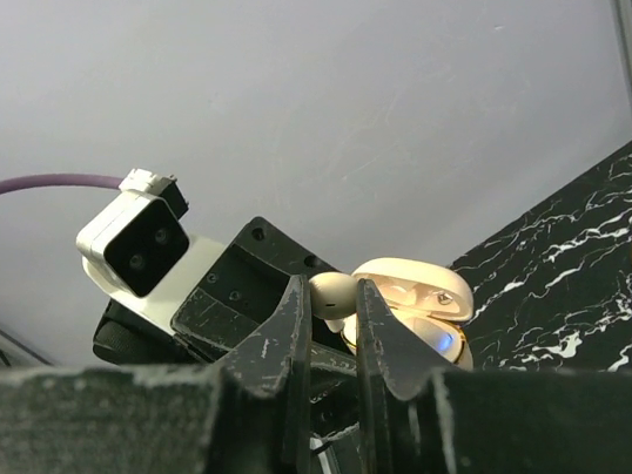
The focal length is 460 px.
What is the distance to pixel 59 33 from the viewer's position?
52.9 cm

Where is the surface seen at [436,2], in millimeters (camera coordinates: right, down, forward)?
(160, -313, 595)

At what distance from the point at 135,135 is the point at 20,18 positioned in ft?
0.55

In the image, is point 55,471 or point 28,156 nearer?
point 55,471

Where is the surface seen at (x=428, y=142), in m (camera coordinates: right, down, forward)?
(0.170, -0.143, 0.686)

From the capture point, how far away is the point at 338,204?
70.3 cm

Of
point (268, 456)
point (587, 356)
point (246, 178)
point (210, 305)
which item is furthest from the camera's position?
point (246, 178)

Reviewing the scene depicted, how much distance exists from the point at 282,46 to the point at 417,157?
25.8 centimetres

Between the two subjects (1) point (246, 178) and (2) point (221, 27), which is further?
(1) point (246, 178)

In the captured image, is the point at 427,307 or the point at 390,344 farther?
the point at 427,307

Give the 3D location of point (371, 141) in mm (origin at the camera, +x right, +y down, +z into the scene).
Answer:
(82, -140, 666)

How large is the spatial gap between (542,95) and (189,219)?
1.860 ft

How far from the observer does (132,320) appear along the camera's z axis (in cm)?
28.6

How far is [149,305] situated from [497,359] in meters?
0.48

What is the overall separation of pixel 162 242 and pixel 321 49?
1.446ft

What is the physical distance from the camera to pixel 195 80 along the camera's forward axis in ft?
1.91

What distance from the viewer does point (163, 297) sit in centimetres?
24.4

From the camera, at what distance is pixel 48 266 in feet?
2.15

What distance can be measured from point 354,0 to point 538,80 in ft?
1.04

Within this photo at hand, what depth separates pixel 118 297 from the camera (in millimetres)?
245

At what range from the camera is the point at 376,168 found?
68.8 cm

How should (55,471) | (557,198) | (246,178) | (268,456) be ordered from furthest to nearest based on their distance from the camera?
(557,198) → (246,178) → (268,456) → (55,471)

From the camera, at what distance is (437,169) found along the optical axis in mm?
711
